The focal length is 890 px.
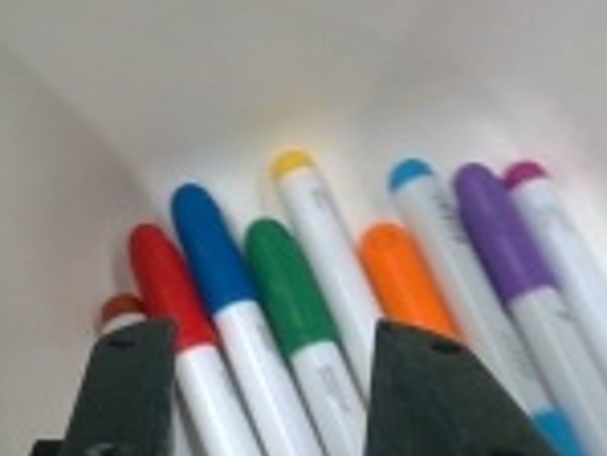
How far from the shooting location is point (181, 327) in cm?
25.5

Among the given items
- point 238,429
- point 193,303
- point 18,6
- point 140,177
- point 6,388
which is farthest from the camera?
point 140,177

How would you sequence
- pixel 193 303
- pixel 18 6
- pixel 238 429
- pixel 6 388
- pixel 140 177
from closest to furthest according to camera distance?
pixel 6 388 < pixel 18 6 < pixel 238 429 < pixel 193 303 < pixel 140 177

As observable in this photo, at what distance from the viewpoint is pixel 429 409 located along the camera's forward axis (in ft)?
0.281

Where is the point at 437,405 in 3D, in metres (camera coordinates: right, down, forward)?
(0.013, 0.017, 0.085)

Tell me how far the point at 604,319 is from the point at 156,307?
0.127m

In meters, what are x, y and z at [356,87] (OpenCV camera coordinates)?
(0.015, -0.043, 0.285)

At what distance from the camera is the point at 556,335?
25.6 cm

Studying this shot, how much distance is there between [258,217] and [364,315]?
1.81 inches

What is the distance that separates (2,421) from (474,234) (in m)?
0.160

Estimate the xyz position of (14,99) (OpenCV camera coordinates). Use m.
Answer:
(-0.075, -0.033, 0.227)

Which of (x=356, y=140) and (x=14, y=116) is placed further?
(x=356, y=140)

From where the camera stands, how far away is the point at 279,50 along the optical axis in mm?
263

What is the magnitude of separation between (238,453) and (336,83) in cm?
11.7

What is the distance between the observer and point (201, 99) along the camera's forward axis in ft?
0.879

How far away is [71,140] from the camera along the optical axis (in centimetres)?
25.4

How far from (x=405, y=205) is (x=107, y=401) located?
205mm

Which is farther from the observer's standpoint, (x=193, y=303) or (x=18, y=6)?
(x=193, y=303)

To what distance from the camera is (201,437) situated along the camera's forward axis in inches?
9.69

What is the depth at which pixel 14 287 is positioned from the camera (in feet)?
0.648

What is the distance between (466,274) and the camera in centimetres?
26.5

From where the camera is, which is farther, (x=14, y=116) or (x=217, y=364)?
(x=217, y=364)

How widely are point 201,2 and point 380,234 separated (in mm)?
86
